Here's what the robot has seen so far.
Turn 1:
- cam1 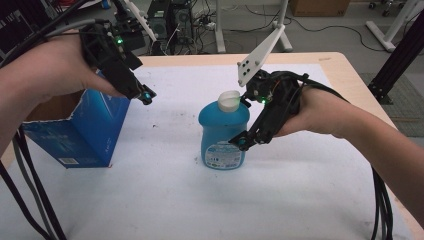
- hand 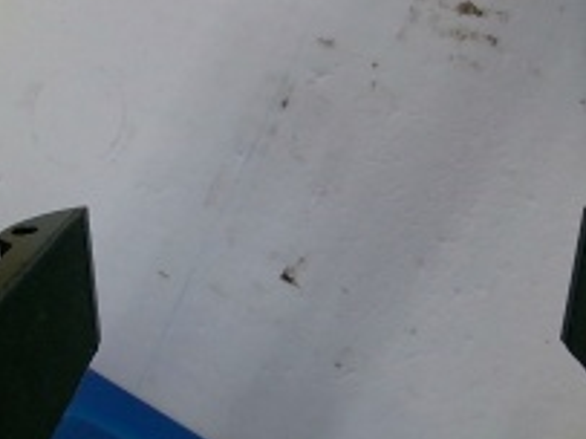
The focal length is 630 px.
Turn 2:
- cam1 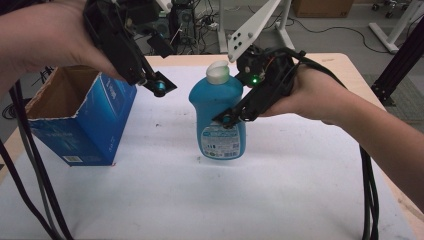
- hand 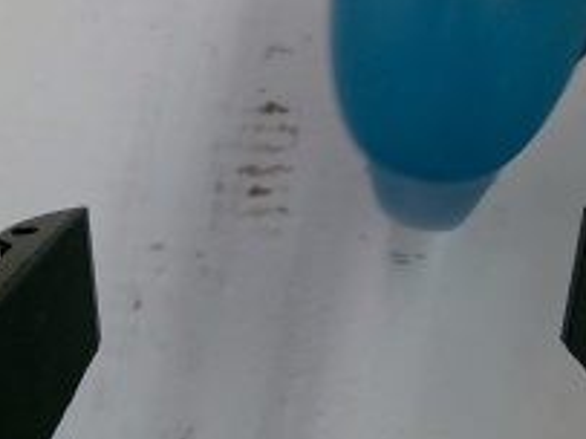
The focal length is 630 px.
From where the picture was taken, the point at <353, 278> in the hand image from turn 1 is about 27 centimetres away.
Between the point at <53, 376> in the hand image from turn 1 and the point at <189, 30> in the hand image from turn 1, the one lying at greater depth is the point at <189, 30> in the hand image from turn 1.
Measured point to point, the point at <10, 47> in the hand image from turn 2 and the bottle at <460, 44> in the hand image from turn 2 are 32 centimetres apart.
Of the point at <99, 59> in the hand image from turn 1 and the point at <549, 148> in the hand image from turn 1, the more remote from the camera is the point at <99, 59> in the hand image from turn 1.
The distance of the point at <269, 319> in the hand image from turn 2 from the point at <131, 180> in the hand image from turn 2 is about 11 centimetres.
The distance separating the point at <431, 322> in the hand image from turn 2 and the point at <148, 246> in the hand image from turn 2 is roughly 15 centimetres.
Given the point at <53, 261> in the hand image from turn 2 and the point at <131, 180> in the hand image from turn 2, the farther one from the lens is the point at <131, 180> in the hand image from turn 2.
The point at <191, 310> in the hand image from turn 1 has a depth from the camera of 28 centimetres.
